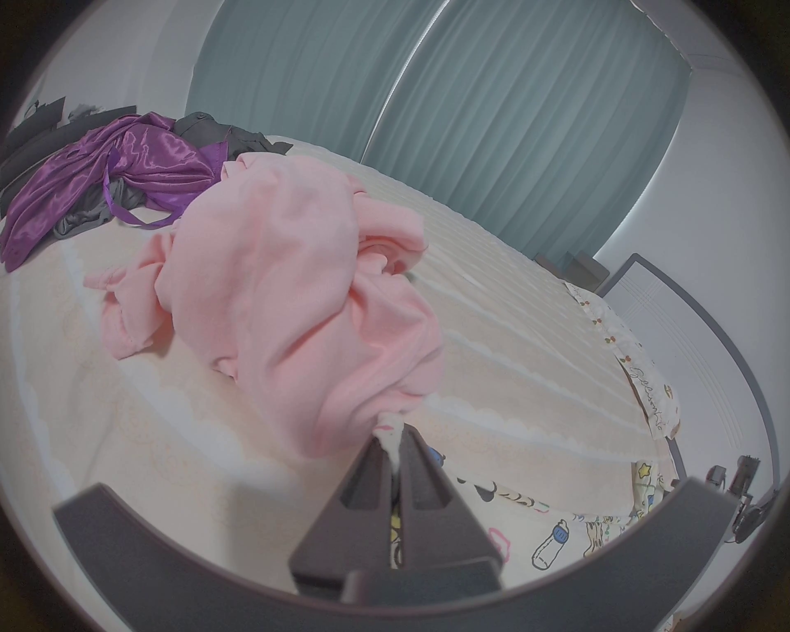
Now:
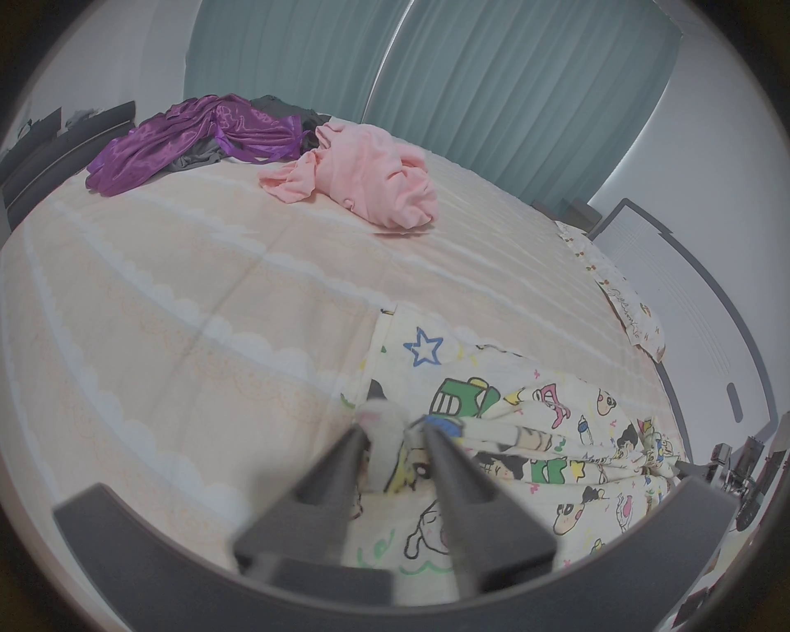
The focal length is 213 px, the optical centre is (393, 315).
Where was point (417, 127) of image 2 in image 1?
[419, 170]
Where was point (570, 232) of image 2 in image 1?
[583, 295]
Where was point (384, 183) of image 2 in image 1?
[272, 372]
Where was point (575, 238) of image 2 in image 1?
[590, 301]
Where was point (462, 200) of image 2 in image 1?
[473, 278]
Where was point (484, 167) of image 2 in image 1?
[488, 216]
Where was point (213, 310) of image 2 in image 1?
out of view
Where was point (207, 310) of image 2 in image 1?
out of view
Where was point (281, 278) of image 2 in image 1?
out of view
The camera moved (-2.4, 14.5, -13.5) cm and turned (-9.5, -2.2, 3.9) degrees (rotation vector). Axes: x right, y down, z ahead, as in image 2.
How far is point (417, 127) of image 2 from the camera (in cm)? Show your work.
Same point in image 1: (419, 170)
Lens distortion: too large to triangulate
Depth ≈ 103.0 cm
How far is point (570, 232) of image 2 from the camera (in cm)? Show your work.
Same point in image 1: (583, 295)
Lens distortion: too large to triangulate
Depth ≈ 81.4 cm
